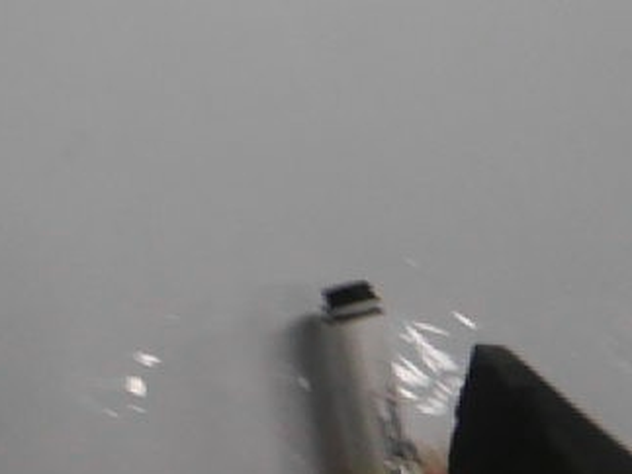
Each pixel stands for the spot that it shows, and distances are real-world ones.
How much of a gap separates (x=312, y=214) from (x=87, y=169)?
2.54 inches

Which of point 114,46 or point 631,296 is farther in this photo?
point 631,296

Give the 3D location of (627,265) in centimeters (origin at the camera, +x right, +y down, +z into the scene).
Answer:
(9.0, 0.7, 29.5)

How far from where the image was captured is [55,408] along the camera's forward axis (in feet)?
0.83

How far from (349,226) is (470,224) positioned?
36 mm

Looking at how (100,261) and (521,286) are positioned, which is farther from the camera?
(521,286)

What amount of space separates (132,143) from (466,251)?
0.330 ft

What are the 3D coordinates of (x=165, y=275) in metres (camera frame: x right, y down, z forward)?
(-0.041, 0.011, 0.263)

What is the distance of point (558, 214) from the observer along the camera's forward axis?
292mm

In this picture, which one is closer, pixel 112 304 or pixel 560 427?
pixel 560 427

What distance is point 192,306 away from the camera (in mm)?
264

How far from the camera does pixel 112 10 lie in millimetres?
268

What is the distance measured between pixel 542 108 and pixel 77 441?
16.4 cm

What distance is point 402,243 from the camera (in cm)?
28.0

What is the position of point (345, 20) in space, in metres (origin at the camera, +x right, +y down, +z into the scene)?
(0.009, -0.064, 0.284)

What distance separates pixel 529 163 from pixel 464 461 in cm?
18.8

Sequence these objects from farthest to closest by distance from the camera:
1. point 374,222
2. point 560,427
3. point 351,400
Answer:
point 374,222, point 351,400, point 560,427

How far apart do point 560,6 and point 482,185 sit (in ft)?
0.21

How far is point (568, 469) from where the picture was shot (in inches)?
3.56

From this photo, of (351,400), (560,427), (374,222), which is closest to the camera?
(560,427)

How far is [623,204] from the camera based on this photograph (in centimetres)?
29.7

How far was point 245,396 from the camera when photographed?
0.27m

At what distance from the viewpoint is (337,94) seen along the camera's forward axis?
0.28m
